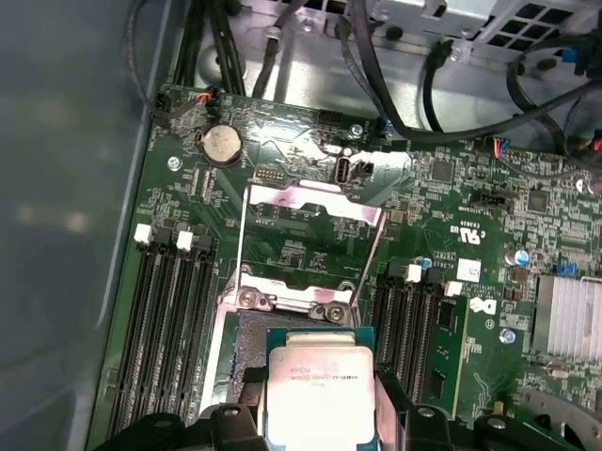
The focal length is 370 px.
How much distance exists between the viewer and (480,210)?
8.25 inches

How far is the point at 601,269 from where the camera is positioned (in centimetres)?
21.1

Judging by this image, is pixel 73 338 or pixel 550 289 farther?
pixel 550 289

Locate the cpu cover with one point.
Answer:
[315, 199]

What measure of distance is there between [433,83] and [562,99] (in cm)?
6.9

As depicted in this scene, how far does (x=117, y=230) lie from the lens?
0.187 m

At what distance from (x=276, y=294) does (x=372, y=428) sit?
0.077m

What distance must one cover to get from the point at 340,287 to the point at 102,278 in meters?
0.120

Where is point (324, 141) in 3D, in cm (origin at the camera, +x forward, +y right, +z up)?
(20.7, 1.4, 4.9)

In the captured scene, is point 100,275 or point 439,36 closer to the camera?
point 100,275

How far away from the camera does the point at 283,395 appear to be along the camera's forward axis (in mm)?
147

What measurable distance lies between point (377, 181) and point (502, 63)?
0.387 feet

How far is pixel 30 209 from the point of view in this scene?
0.120 m

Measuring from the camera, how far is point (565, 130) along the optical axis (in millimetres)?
209

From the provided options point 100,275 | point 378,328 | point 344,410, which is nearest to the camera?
point 344,410

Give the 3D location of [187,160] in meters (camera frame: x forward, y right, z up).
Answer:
(0.201, -0.060, 0.037)

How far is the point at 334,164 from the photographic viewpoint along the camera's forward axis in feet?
0.672

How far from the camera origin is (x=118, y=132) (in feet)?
0.565
